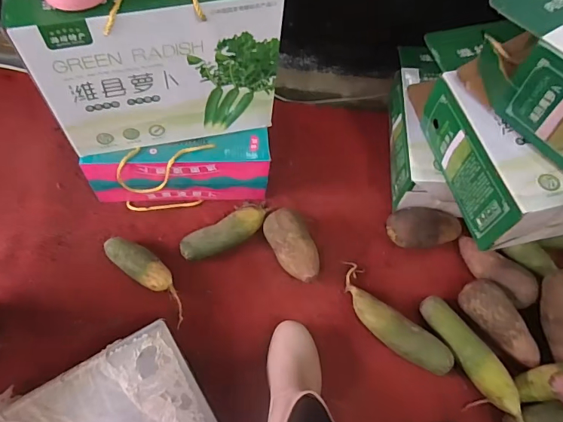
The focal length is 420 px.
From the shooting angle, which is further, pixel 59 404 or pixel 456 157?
pixel 456 157

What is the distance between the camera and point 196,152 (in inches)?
29.31

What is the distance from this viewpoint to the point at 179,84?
63.8 centimetres

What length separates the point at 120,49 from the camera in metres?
0.555

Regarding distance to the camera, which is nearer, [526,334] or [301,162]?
[526,334]

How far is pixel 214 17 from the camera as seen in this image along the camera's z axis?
56.2 centimetres

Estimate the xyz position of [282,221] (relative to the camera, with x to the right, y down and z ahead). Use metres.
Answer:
(0.000, 0.020, 0.770)

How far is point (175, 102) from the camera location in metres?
0.671

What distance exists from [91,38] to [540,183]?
2.076 ft

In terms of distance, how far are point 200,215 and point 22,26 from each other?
44.7 cm

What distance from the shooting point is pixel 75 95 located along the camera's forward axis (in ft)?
1.969

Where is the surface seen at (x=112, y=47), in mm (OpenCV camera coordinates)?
(-226, -219, 547)

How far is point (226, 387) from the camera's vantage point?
690 mm

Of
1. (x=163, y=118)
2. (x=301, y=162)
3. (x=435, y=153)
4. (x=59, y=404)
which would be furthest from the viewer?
(x=301, y=162)

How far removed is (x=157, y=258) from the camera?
76.3 cm

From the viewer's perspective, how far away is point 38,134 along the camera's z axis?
89.0cm

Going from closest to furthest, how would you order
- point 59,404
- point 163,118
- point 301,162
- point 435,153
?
1. point 59,404
2. point 163,118
3. point 435,153
4. point 301,162

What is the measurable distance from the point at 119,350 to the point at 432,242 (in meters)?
0.595

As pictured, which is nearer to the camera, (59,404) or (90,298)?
(59,404)

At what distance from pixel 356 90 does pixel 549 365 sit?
26.43 inches

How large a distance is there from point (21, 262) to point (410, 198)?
0.761 metres

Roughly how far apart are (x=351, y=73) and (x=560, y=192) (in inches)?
21.90

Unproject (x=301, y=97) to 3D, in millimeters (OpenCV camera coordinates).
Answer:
(47, -270, 1003)
